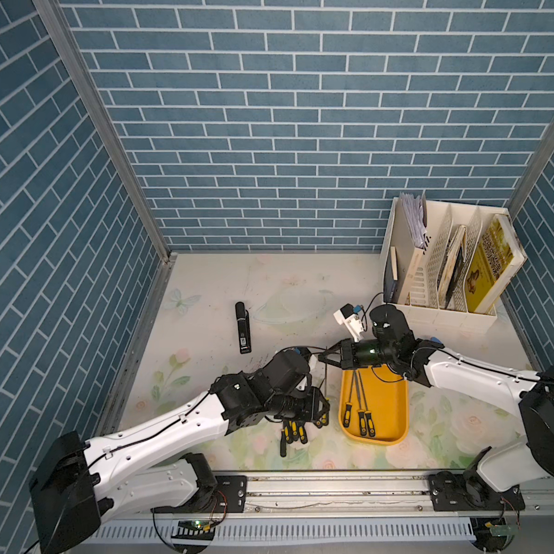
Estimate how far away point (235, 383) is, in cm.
56.2
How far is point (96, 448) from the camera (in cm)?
43.2
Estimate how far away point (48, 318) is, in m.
0.722
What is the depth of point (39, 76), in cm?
70.1
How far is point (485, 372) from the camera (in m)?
0.538
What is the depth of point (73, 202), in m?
0.803
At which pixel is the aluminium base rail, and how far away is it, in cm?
(539, 510), 73.4 cm
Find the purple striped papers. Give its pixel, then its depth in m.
(414, 206), 0.936 m
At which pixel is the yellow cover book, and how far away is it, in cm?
(501, 258), 90.1 cm
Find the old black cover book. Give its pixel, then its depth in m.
(449, 282), 1.039 m
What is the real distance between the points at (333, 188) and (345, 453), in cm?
74.7
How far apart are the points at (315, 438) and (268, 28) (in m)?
0.951
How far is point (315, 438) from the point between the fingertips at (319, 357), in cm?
20.6
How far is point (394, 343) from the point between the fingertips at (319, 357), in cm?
20.8
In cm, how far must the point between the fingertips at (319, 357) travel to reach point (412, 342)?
22.7
